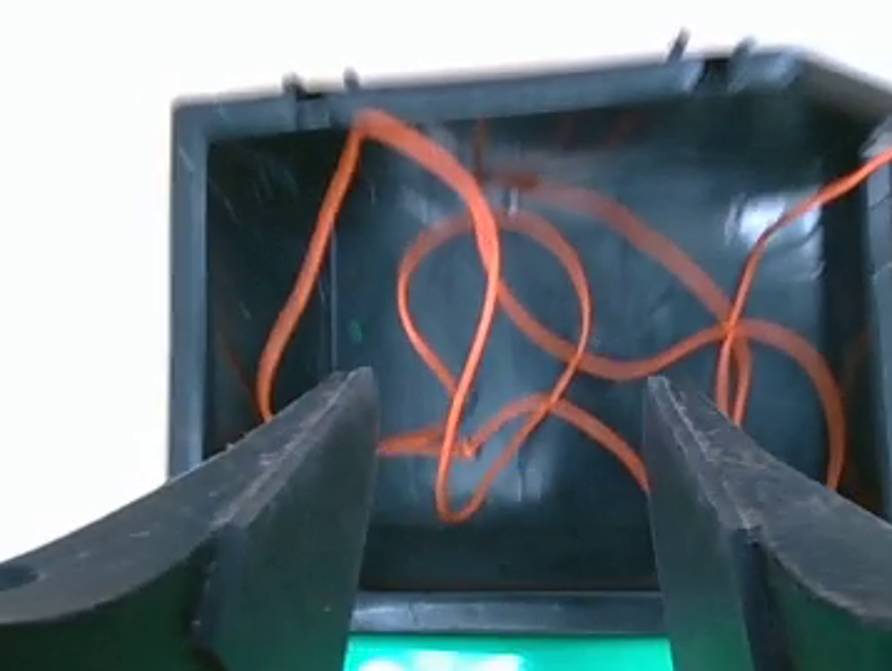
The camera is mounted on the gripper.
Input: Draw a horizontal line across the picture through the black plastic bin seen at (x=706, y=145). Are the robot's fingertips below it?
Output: Yes.
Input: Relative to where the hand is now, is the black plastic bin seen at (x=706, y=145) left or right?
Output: My answer: right.
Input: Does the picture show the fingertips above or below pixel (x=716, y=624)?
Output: In the picture, the fingertips are above pixel (x=716, y=624).
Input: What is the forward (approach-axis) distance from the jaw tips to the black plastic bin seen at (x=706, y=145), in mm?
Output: About 99 mm along the axis.
